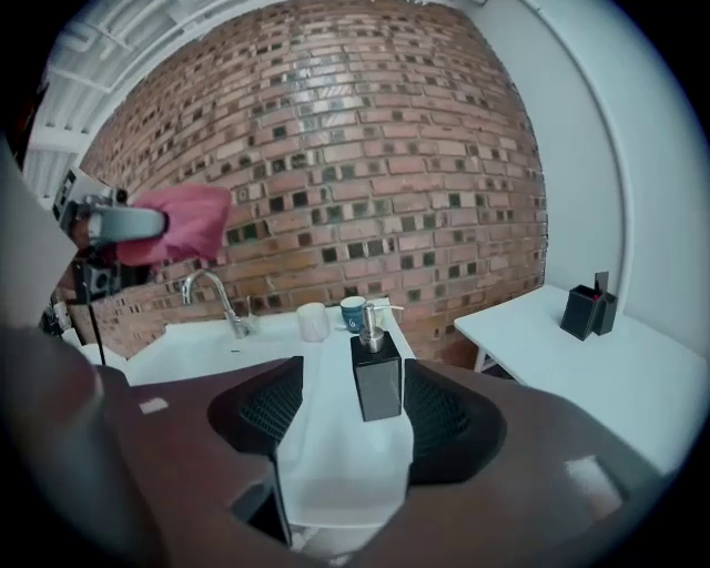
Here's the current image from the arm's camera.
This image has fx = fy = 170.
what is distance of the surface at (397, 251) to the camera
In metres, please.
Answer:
approximately 0.51 metres
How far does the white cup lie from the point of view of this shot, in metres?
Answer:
approximately 0.44 metres
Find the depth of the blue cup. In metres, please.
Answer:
approximately 0.44 metres
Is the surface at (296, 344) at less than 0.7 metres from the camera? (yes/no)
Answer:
yes
